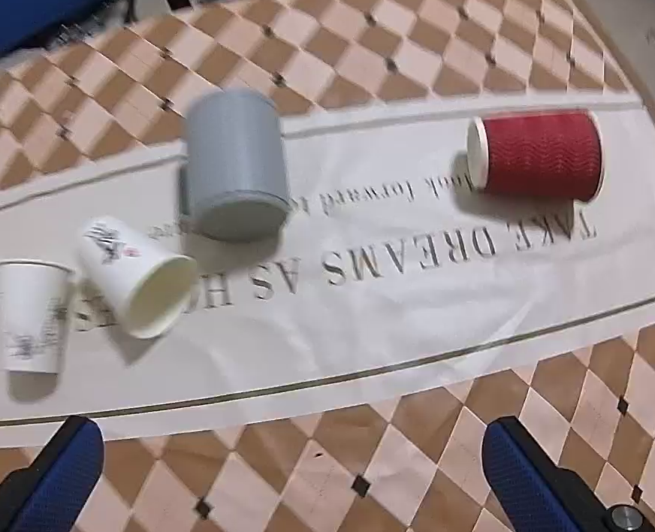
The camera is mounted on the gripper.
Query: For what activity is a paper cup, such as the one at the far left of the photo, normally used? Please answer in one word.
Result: Drinking
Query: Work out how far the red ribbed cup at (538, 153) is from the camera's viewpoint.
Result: 12.2 inches
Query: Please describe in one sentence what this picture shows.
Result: Several cups and a grey cylindrical container rest on a white printed runner over a surface with a brown and beige diamond pattern, with the two blue and black fingers of a gripper visible at the bottom.
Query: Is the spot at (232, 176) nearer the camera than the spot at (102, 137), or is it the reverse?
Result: the spot at (232, 176)
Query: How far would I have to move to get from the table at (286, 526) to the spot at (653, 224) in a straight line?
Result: 16.0 inches
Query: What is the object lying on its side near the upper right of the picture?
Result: It is a red cup with a wavy ribbed texture.
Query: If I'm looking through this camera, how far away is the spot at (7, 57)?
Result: 32.4 inches
